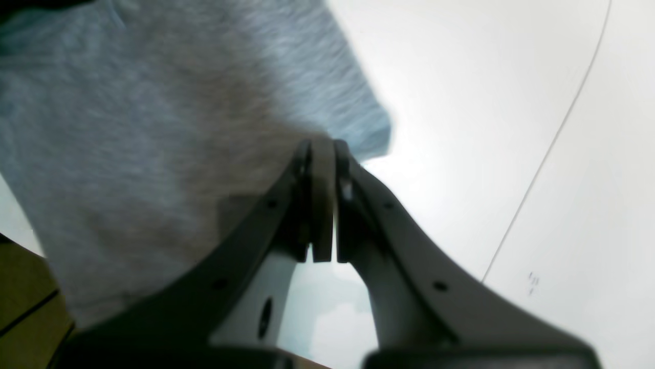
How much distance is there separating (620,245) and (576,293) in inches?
1.70

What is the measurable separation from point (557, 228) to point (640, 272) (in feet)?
0.230

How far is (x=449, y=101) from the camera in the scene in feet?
0.571

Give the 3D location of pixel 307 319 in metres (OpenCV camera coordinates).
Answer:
(-0.014, 0.091, 0.190)

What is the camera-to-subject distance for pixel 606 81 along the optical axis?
17.3 cm

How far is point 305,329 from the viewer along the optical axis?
0.192m

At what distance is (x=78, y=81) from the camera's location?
151 mm

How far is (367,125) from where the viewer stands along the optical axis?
0.554 feet

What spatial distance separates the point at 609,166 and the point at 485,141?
8.4cm

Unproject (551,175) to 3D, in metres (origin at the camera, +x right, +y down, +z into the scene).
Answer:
(0.143, -0.006, 0.180)

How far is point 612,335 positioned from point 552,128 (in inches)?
6.08

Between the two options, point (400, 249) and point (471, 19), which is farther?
point (471, 19)

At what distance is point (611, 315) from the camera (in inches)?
7.55

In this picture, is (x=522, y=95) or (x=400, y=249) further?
(x=522, y=95)

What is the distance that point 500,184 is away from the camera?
0.593 feet

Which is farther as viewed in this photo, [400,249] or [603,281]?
[603,281]

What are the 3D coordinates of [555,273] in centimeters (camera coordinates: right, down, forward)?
(15.3, 6.0, 18.8)

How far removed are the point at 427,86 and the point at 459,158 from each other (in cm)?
4.9

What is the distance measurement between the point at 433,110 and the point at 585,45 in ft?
0.332

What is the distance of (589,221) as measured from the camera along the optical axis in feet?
0.602

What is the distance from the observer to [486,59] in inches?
6.72
